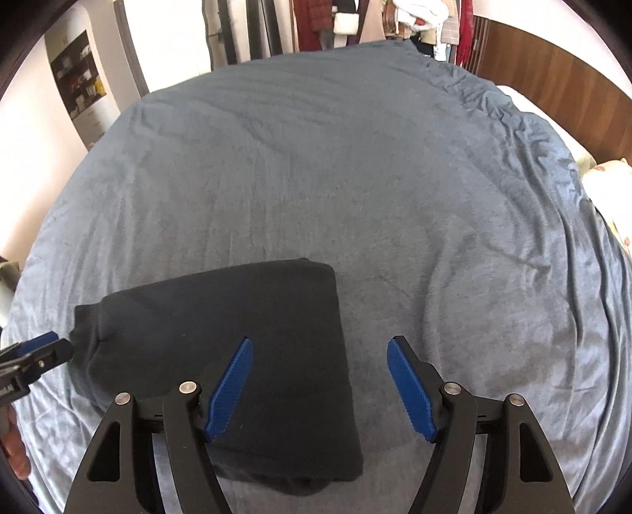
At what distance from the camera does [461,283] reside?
0.748 feet

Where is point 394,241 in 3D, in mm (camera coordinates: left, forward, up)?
(-83, 255, 34)

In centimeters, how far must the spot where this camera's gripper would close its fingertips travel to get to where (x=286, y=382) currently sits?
7.9

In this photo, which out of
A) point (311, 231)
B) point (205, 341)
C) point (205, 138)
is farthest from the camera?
point (205, 138)

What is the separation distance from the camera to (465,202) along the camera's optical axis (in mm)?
288

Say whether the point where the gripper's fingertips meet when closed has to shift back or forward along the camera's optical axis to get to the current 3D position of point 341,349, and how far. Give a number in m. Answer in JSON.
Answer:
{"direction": "forward", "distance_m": 0.070}

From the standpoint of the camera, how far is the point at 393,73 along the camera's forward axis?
580 mm

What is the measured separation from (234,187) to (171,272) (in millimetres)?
143

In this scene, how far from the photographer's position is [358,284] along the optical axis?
0.232 meters

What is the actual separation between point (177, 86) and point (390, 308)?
48.09 inches

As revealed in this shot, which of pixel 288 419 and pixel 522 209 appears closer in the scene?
pixel 288 419

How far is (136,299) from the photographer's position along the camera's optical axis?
217 millimetres

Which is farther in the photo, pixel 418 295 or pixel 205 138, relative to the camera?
pixel 205 138

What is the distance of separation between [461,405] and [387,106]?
0.568 m

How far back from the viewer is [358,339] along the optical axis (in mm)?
206

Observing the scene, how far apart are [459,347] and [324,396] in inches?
5.23

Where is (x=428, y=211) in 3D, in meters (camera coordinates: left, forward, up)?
(-0.139, 0.278, 0.077)

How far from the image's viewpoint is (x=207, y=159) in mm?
351

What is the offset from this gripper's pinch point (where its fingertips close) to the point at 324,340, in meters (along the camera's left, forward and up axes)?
(-0.004, 0.072, -0.021)

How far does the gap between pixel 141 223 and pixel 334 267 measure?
0.291 metres

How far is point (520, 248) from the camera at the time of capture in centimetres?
25.0

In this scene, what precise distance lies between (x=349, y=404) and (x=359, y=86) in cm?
68.8

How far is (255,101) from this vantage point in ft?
1.546

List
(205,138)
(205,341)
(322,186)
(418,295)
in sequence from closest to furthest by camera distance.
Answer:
(205,341) → (418,295) → (322,186) → (205,138)

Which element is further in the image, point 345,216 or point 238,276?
point 345,216

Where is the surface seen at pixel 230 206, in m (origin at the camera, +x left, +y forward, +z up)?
(0.112, 0.288, 0.084)

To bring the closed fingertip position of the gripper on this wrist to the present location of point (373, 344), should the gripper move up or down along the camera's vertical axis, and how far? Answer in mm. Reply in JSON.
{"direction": "down", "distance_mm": 26}
